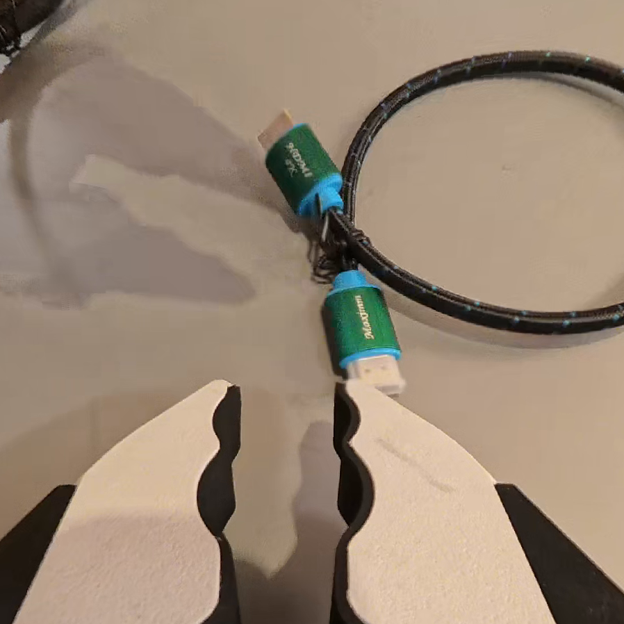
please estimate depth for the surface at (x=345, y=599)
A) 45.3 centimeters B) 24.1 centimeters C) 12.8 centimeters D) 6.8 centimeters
D) 6.8 centimeters
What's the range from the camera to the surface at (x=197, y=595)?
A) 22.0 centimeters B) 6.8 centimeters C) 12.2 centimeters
B) 6.8 centimeters
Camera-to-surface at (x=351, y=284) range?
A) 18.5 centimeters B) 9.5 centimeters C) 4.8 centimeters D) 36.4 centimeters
A) 18.5 centimeters
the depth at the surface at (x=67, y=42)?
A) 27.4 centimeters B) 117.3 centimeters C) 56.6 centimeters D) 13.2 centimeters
A) 27.4 centimeters
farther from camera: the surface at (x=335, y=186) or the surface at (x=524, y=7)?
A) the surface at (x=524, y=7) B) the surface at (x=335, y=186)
A) the surface at (x=524, y=7)
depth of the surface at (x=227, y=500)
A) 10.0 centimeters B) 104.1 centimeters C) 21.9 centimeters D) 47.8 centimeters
A) 10.0 centimeters
